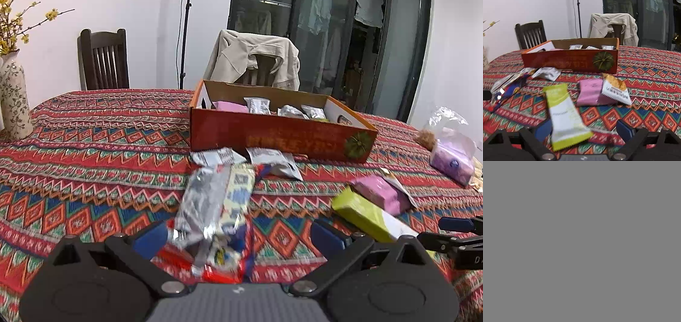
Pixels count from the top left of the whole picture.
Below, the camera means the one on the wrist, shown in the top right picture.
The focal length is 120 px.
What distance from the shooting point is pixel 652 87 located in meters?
0.260

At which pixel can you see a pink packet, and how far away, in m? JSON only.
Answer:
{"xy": [589, 93], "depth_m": 0.228}

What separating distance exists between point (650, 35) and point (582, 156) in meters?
2.655

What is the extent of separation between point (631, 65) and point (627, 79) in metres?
0.108

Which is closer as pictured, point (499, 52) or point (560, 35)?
point (499, 52)

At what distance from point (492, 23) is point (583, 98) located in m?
0.755

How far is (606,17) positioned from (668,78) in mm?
1107

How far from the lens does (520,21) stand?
93.8 cm

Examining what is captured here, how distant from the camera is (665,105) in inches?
7.71

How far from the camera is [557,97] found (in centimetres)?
22.4

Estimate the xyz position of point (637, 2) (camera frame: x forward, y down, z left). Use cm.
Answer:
(150.9, -128.2, -87.4)

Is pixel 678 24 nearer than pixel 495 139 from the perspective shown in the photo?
No

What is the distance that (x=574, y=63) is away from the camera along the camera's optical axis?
354mm

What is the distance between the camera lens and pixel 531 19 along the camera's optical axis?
3.521 feet

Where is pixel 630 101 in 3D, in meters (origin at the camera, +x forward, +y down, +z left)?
(0.216, 0.039, -0.092)

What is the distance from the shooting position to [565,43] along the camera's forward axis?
562mm

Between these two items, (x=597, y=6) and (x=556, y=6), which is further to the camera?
(x=597, y=6)

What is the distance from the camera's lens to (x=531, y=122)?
0.194 metres
